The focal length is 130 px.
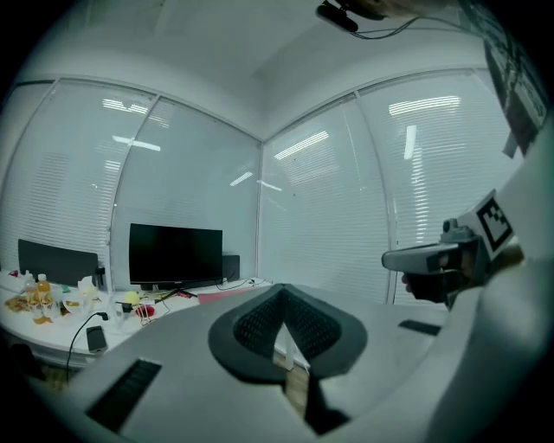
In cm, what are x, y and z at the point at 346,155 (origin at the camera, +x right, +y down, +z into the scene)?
(47.6, -46.2, 79.1)

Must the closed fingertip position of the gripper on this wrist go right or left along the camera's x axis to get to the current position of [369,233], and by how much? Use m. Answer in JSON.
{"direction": "right", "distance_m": 0.524}

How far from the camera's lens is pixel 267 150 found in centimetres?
139.2

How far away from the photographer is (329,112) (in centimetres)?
88.5

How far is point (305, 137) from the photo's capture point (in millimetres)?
1041

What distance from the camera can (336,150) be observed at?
846 mm

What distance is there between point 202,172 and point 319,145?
1.00 meters

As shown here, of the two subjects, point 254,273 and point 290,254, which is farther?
point 254,273

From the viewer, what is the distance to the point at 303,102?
1.09m

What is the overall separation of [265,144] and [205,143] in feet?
2.33

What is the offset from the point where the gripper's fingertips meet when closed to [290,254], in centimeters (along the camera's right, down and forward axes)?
(9.4, 22.1, 94.5)

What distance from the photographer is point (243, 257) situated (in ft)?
3.98

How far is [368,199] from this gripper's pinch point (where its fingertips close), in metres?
0.81

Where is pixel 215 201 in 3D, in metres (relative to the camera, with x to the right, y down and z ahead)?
(-0.546, -0.178, 1.063)

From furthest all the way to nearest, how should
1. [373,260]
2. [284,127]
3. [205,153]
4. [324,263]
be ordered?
[284,127] > [205,153] > [324,263] > [373,260]

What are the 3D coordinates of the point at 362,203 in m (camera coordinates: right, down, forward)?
(0.513, -0.109, 0.713)

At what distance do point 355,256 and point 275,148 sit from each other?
1.27 m

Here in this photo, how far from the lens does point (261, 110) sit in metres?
1.51

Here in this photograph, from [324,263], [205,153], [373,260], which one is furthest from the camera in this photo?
[205,153]

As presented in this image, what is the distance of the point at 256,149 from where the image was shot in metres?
1.43

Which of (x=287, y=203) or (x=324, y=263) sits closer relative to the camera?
(x=324, y=263)

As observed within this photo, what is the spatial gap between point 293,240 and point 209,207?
2.481ft

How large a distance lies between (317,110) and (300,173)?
0.65m

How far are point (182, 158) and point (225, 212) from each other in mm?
591

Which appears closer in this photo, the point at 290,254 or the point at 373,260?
the point at 373,260

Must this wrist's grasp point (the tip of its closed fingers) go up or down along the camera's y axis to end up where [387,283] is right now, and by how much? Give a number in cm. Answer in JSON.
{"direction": "down", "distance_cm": 29.2}

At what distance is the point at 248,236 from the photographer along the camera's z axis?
4.195ft
